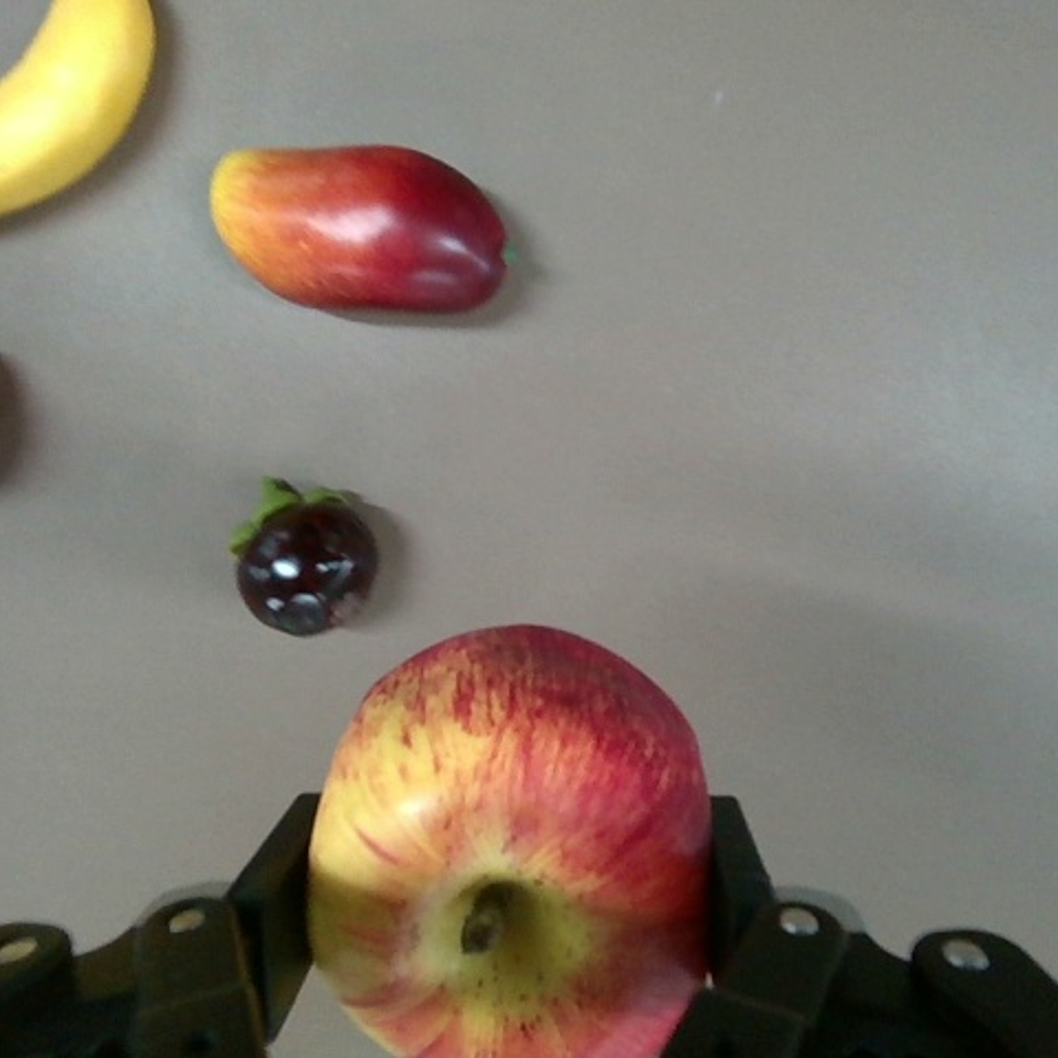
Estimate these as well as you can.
**Would shifting the apple a little to the left in the picture bring it closer to the small dark fruit at (305, 563) there?**
yes

**Starting at the small dark fruit at (305, 563) in the picture, which direction, right or left, leads horizontally to the apple?**
right

**By the rule that equal-sized things look smaller with distance, which of two equal-sized objects at these positions would seem smallest, the small dark fruit at (305, 563) or the apple?**
the small dark fruit

